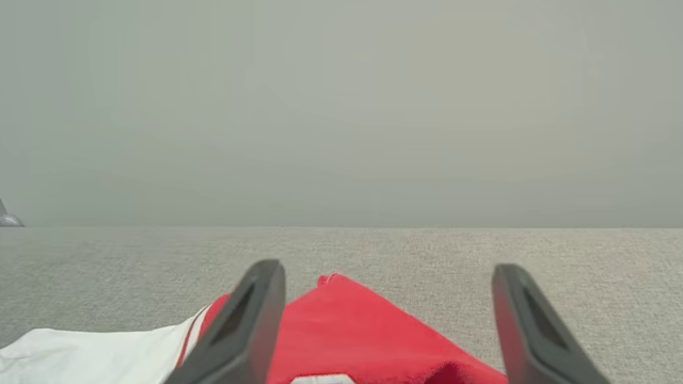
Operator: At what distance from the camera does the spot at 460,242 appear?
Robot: It's about 42.0 cm away.
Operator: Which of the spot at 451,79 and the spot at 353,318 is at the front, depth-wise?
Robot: The spot at 353,318 is nearer the lens.
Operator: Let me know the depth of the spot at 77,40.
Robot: Close to 67.4 cm.
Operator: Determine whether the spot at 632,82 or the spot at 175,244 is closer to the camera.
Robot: That's the spot at 175,244.
